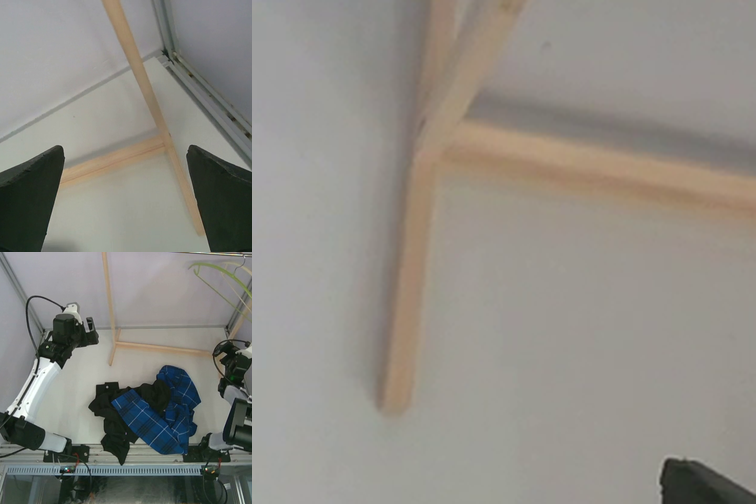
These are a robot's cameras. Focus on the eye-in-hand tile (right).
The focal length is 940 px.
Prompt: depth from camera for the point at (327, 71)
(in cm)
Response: 51.0 centimetres

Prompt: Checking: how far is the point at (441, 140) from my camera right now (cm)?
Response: 47.0 centimetres

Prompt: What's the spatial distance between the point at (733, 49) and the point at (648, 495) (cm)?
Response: 27.6 centimetres

